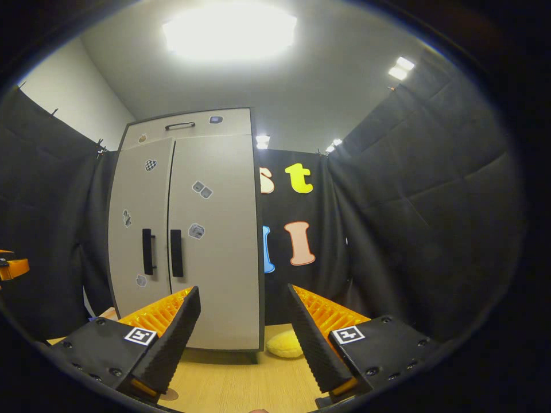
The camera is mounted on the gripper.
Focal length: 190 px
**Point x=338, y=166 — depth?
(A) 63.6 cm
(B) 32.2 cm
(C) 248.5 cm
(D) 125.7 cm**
(D) 125.7 cm

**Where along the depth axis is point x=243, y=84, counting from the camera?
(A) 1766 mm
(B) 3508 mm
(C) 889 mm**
(A) 1766 mm

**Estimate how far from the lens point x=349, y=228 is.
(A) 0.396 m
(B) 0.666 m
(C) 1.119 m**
(C) 1.119 m

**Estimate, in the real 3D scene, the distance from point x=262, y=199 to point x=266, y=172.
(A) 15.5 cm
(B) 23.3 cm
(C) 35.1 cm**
(B) 23.3 cm

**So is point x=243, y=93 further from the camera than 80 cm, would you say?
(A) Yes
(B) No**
(A) Yes

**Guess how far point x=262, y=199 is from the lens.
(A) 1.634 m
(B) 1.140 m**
(B) 1.140 m

